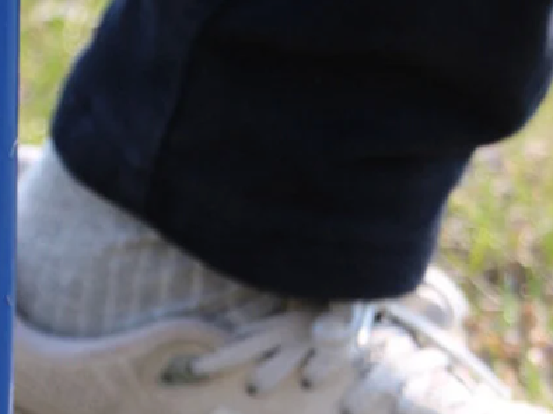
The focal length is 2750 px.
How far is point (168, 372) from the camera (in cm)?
104.6
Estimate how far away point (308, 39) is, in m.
0.97
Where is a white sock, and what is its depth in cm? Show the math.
Position in the image: (109, 266)
Endpoints: (17, 227), (252, 322)
Size in pixels = sqrt((252 - 17)**2 + (322 - 227)**2) = 253 px
Actual size ~ 9.7 cm
Depth = focal length * actual size / size in pixels = 2750 * 9.7 / 253 = 105.4 cm
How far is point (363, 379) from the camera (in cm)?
104.1
